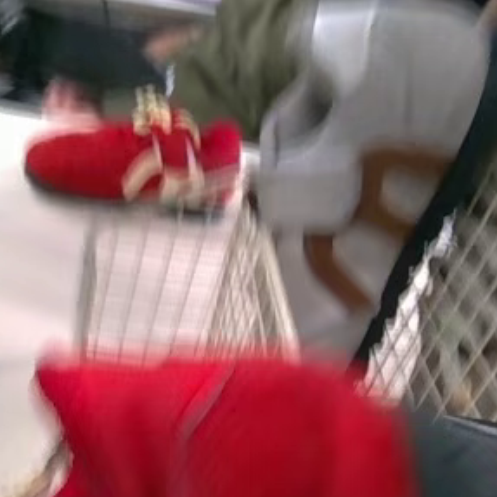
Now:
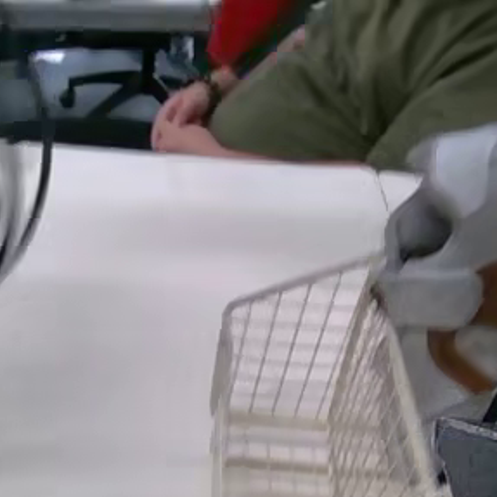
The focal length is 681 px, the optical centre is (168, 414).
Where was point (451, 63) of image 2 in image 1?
hidden
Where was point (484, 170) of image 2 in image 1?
[366, 37]
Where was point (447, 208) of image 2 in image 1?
[326, 88]
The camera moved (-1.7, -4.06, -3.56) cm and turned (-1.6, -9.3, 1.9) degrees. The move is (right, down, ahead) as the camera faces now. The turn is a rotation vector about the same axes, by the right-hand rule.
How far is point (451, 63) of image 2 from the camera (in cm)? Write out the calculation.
In image 1: hidden, so can't triangulate
Depth by eye ≈ 80.5 cm
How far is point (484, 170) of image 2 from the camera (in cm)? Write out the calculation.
In image 1: (366, 37)
Lens distortion: small
Corrected for the turn = (366, 37) rotated by (1.6, 9.3, -1.9) degrees = (483, -22)
Shift in y = -22 − 170 = -192 px
Pixels from centre = -22 − 414 = -436 px
Depth = (focal length × move down − pixels from centre × move ahead) ÷ shift = (681 × (-4.06) − (-436) × (-3.56)) ÷ (-192) = (-2764.86 − 1552.16) ÷ (-192) = -4317.02 ÷ (-192) = 22.5 cm
